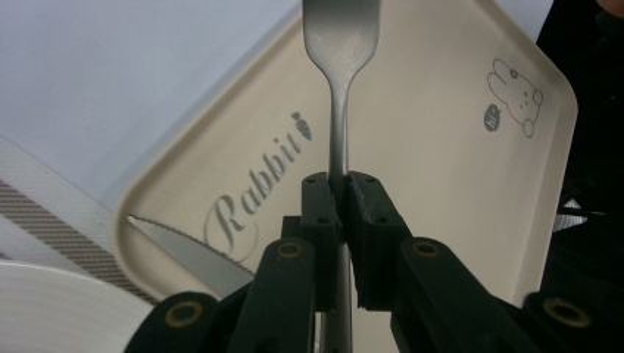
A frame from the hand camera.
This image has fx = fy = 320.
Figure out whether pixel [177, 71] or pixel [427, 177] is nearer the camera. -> Pixel [177, 71].
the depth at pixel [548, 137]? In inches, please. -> 12.6 inches.
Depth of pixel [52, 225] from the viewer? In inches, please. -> 5.7 inches.
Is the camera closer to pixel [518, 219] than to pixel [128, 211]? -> No.
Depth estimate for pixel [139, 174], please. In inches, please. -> 6.1 inches.
